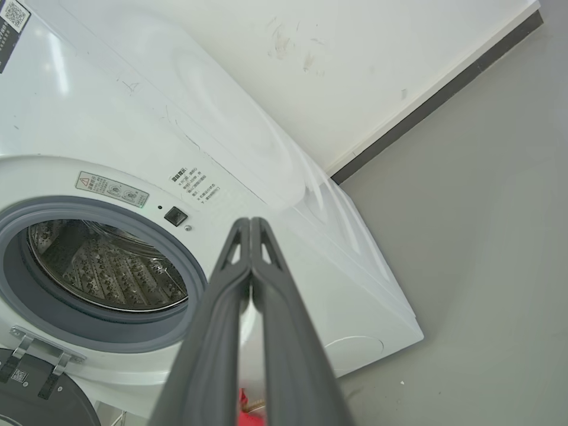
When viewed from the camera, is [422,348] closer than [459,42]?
Yes

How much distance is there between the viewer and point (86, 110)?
0.259m

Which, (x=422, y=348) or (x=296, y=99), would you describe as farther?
(x=296, y=99)

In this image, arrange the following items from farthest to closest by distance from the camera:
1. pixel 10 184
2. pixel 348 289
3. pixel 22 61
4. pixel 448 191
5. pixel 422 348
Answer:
1. pixel 448 191
2. pixel 422 348
3. pixel 348 289
4. pixel 10 184
5. pixel 22 61

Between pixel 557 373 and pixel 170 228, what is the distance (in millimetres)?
551

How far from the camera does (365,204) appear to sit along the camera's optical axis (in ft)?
2.931

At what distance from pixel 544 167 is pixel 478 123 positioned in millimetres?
224

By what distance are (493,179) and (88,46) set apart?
747 mm

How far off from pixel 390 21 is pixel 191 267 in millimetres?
792

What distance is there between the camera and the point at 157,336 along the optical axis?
515 mm

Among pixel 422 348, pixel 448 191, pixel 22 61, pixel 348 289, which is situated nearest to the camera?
pixel 22 61

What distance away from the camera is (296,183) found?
525 mm

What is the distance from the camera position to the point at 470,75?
0.869 meters

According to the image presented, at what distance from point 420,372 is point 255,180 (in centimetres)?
44.8

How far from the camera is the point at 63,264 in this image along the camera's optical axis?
572 mm

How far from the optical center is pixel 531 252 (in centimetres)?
52.8

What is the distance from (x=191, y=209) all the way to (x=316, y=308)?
242 mm

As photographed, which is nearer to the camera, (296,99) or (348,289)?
(348,289)

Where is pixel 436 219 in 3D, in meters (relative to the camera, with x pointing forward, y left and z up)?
(0.700, -0.340, -0.013)

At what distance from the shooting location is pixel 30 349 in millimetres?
468

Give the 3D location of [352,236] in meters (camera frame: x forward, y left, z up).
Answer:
(0.611, -0.136, -0.048)

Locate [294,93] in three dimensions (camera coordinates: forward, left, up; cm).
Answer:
(85.9, -3.0, 34.8)

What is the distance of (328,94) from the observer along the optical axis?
0.869 m
